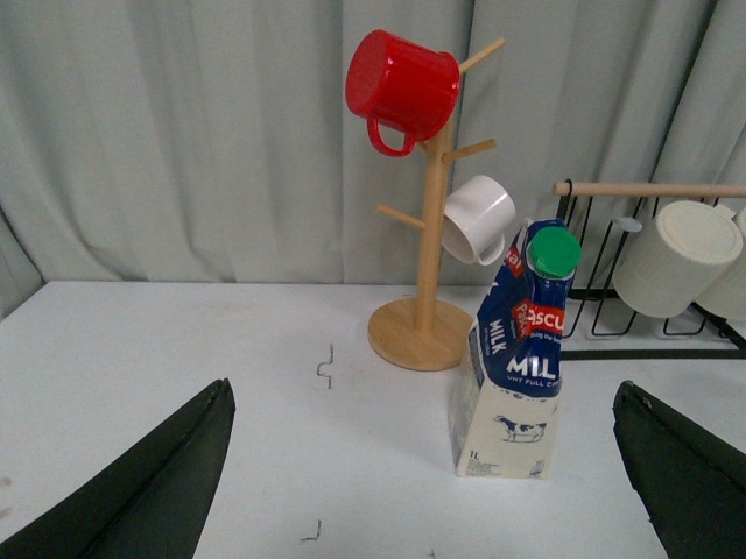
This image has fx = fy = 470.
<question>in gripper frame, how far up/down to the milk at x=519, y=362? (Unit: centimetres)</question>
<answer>11.9 centimetres down</answer>
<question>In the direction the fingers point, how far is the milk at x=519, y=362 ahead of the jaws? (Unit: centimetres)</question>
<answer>15.2 centimetres</answer>
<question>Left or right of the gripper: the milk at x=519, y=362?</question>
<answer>right</answer>
